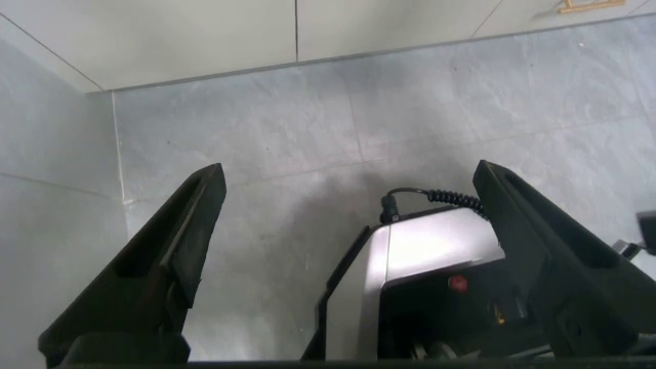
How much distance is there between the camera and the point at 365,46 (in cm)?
76.0

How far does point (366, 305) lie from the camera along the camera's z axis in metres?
0.511

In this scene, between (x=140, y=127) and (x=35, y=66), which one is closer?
(x=35, y=66)

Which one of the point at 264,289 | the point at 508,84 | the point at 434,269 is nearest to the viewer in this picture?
the point at 434,269

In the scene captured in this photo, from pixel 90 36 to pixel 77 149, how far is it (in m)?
0.209

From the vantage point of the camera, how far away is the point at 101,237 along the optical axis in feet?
2.161

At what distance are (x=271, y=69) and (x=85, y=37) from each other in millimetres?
380

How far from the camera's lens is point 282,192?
79.1cm

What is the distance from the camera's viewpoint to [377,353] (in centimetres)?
51.9

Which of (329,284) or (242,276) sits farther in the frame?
(242,276)

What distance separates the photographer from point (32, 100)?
21.21 inches

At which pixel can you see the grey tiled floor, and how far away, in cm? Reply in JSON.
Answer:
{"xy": [306, 133], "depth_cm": 81.4}

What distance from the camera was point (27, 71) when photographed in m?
0.535

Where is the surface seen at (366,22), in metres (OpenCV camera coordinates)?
(0.080, -0.334, 0.670)

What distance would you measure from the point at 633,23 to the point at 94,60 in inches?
54.20

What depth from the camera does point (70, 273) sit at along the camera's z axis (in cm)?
56.1

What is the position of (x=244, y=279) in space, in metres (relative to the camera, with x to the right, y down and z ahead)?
(-0.185, 0.205, 0.756)

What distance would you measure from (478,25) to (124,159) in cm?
87.6
